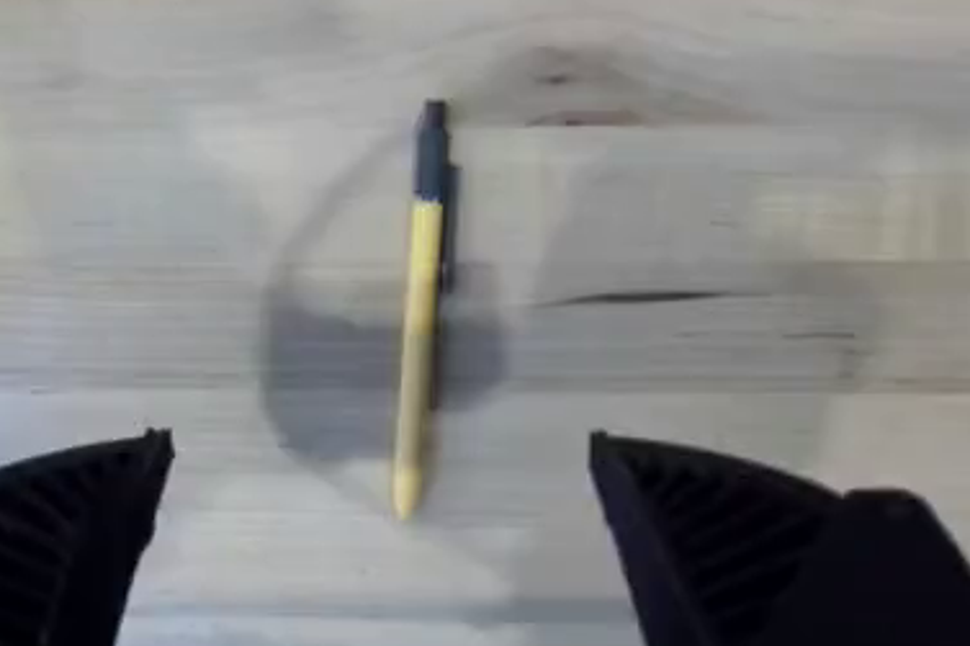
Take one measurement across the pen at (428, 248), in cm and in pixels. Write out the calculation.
True size ≈ 14.4 cm
Edge pixels: (408, 516), (440, 100)
Size in the image = √((440 - 408)² + (516 - 100)²) = 417 px
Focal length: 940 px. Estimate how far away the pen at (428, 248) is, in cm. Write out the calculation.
Distance = focal length × true size / size in the image = 940 × 14.4 / 417 = 32.5 cm
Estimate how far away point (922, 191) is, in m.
0.31
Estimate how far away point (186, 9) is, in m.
0.32
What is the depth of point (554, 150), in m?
0.32
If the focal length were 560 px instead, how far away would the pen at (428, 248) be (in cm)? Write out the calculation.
Distance = focal length × true size / size in the image = 560 × 14.4 / 417 = 19.3 cm
